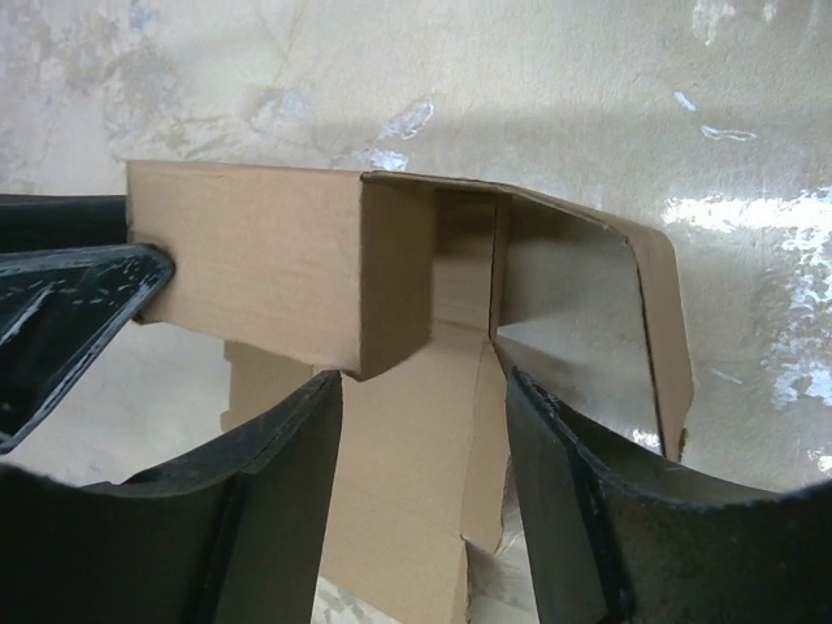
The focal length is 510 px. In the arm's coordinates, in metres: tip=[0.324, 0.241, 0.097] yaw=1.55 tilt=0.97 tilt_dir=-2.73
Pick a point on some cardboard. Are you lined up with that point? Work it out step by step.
Cardboard: pixel (423, 460)
Going straight down, the gripper lands at: (524, 357)
Error right in the picture: about -0.053 m
Error up in the picture: about -0.053 m
Picture right, in the arm's axes = (cos(yaw), sin(yaw)) = (cos(1.55), sin(1.55)) = (0.021, 1.000)
Picture up, in the arm's axes = (-sin(yaw), cos(yaw)) = (-1.000, 0.021)
Move = error right * picture right + error up * picture up = -0.053 * (0.021, 1.000) + (-0.053) * (-1.000, 0.021) = (0.052, -0.054) m
Target = tip + move = (0.324, 0.241) + (0.052, -0.054) = (0.376, 0.187) m
Distance to move = sqrt(0.052^2 + (-0.054)^2) = 0.075 m
Lined up (within 0.02 m)? 0.075 >= 0.02, so no
